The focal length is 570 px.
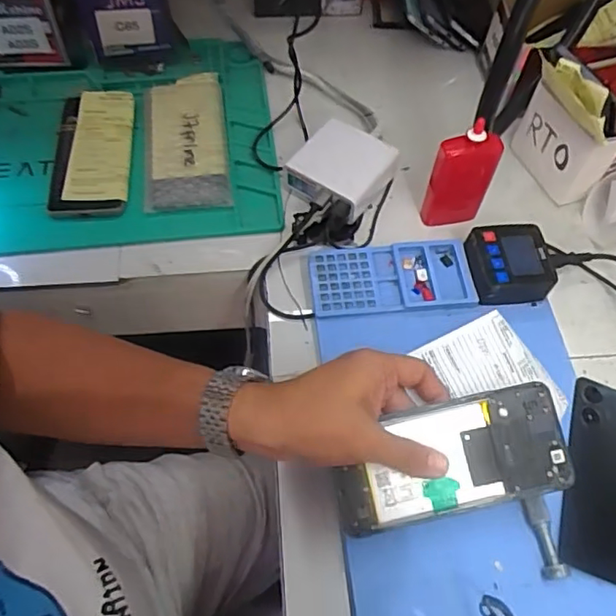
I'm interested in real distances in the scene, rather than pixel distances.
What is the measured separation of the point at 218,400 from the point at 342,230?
0.25m

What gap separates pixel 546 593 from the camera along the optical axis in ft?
1.36

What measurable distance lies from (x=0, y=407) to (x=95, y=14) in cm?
44.9

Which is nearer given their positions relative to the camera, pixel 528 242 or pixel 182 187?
pixel 528 242

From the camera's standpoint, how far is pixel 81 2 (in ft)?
2.04

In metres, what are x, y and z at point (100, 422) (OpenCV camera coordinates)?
(-0.154, 0.085, 0.424)

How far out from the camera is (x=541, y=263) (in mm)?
522

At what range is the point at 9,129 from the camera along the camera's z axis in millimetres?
643

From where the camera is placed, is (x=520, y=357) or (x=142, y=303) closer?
(x=520, y=357)

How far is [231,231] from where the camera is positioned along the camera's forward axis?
22.62 inches

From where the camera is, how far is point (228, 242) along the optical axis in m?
0.57

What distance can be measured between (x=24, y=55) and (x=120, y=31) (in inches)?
4.61

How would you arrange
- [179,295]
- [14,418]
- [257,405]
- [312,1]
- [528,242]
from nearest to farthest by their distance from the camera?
[257,405] → [14,418] → [528,242] → [179,295] → [312,1]

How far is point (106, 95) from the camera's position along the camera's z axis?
0.65 meters

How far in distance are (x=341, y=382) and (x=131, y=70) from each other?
508 mm

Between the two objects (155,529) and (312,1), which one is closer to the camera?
(155,529)

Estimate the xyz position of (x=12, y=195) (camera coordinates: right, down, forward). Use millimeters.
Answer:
(-307, -117, 592)

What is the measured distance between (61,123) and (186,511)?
1.474 feet

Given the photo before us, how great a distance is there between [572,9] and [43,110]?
2.006 ft

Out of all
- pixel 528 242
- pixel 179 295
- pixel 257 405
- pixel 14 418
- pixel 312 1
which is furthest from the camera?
pixel 312 1

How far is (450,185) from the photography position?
1.796 feet

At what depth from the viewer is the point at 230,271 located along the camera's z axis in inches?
21.89

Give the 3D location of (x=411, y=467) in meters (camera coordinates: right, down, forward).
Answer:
(0.069, 0.106, 0.379)
